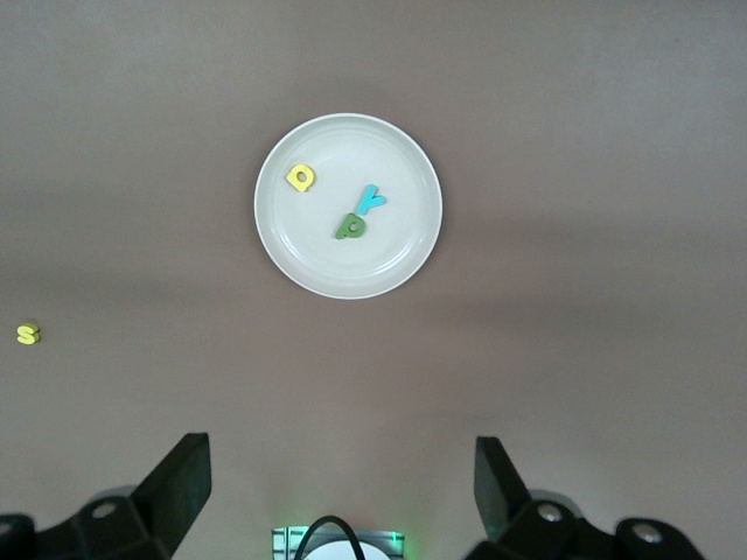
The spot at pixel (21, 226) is 0.00 m above the table.
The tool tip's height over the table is 0.36 m.
